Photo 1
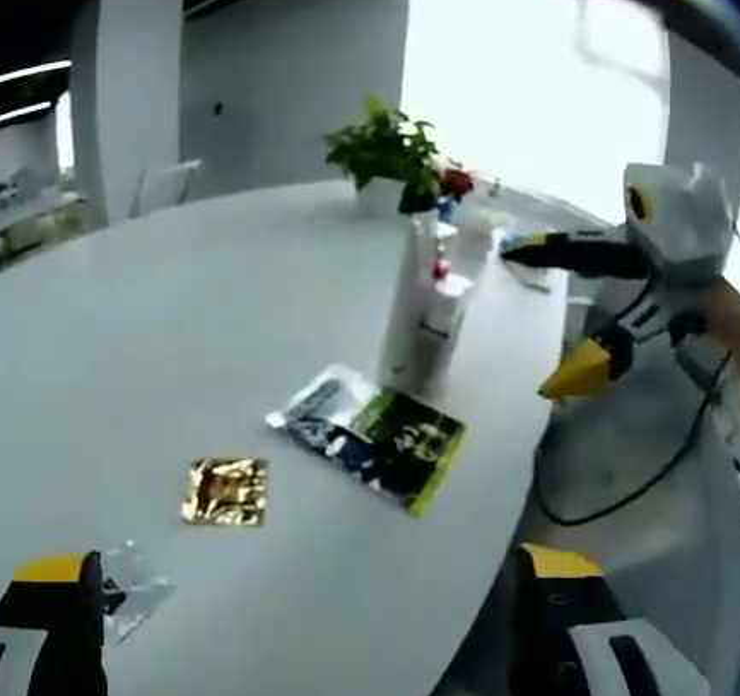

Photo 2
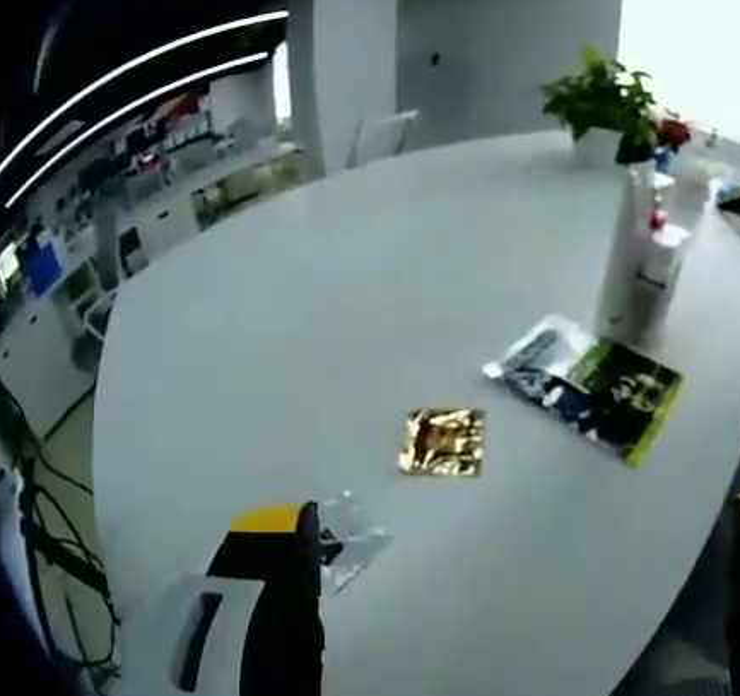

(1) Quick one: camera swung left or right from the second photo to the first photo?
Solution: Right
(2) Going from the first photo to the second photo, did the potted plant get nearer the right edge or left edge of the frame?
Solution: Right edge
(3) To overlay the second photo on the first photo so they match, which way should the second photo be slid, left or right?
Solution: Left
